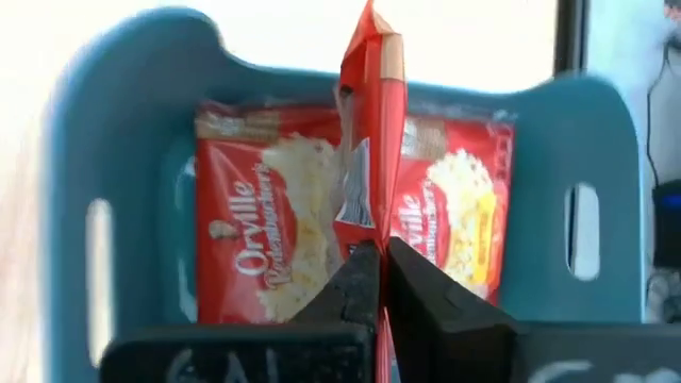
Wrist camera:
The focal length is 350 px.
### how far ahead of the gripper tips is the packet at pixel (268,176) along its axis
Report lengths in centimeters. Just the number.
7.6

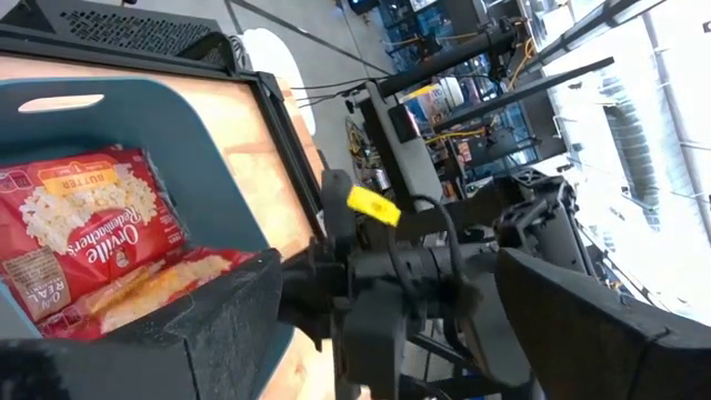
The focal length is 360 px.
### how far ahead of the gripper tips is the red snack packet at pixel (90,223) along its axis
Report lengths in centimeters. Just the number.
16.1

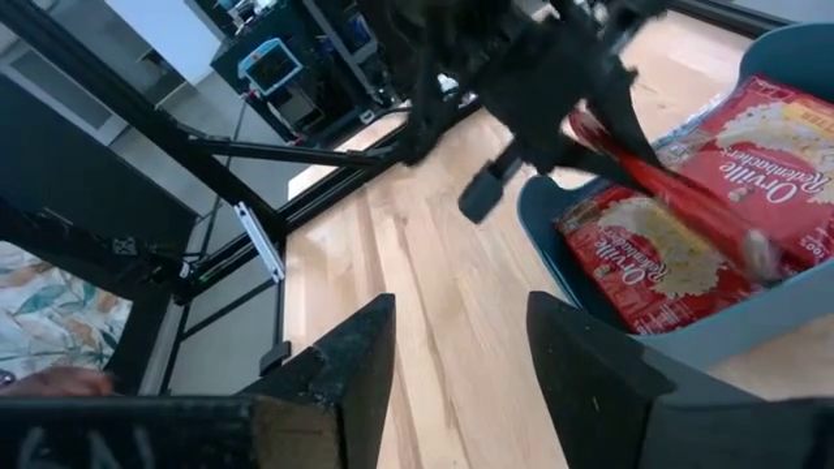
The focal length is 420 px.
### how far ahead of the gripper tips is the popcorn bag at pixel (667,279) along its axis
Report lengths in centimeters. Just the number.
18.1

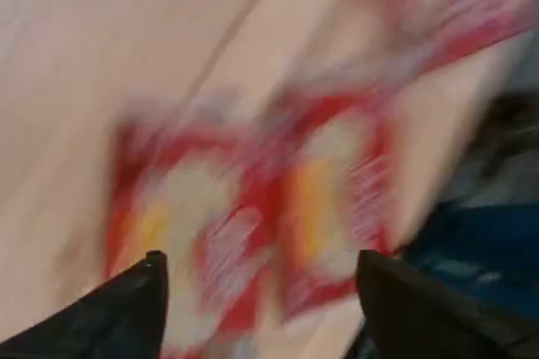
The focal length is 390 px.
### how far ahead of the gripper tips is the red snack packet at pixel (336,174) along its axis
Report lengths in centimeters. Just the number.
17.0

